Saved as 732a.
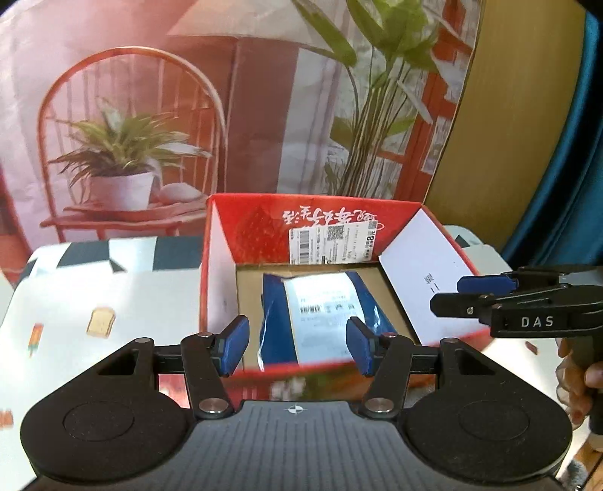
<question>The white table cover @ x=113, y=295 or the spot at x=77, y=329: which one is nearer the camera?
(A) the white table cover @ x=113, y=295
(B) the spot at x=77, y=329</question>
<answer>(B) the spot at x=77, y=329</answer>
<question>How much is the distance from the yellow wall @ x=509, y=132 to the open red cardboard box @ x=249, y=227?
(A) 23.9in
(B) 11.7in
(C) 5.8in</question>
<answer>(A) 23.9in</answer>
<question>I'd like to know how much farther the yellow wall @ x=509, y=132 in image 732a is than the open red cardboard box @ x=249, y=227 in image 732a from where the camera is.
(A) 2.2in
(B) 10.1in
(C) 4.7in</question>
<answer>(C) 4.7in</answer>
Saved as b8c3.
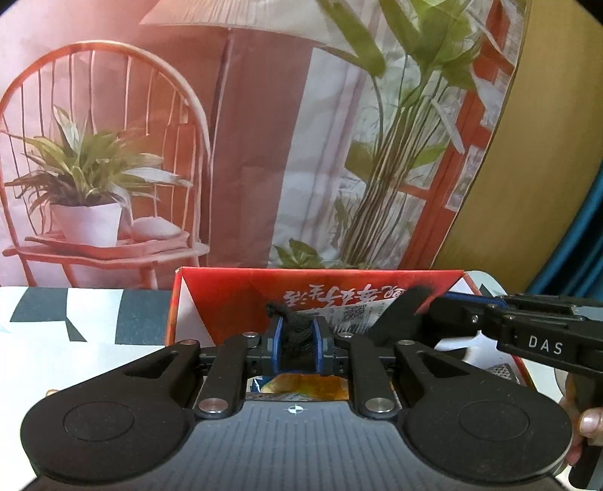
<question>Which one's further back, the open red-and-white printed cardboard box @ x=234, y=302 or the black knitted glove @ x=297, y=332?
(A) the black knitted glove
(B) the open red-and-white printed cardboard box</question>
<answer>(B) the open red-and-white printed cardboard box</answer>
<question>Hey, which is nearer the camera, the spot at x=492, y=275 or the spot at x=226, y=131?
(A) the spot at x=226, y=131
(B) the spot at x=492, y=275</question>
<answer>(A) the spot at x=226, y=131</answer>
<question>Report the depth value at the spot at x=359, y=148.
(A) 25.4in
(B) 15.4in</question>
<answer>(B) 15.4in</answer>
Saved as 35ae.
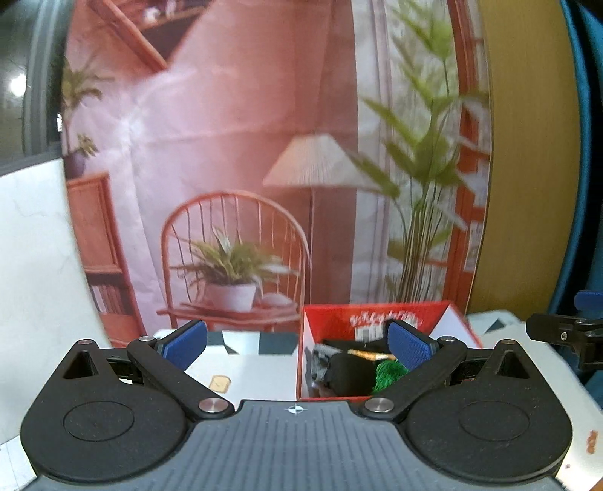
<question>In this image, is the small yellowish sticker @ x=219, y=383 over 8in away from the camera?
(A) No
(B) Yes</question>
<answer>(B) Yes</answer>
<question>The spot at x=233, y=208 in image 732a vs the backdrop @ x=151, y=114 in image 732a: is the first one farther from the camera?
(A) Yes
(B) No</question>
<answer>(B) No</answer>
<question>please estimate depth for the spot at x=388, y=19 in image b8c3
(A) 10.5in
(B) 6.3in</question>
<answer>(A) 10.5in</answer>
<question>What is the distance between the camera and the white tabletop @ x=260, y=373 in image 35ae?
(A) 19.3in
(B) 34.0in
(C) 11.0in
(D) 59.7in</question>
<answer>(A) 19.3in</answer>
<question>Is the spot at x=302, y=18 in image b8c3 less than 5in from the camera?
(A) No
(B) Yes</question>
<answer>(A) No</answer>
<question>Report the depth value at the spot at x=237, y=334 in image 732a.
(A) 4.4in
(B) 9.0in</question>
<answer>(A) 4.4in</answer>
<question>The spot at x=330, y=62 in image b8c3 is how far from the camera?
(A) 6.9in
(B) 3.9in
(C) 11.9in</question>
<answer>(C) 11.9in</answer>
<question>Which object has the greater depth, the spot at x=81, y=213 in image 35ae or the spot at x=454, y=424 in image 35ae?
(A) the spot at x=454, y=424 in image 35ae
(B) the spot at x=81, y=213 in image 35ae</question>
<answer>(B) the spot at x=81, y=213 in image 35ae</answer>
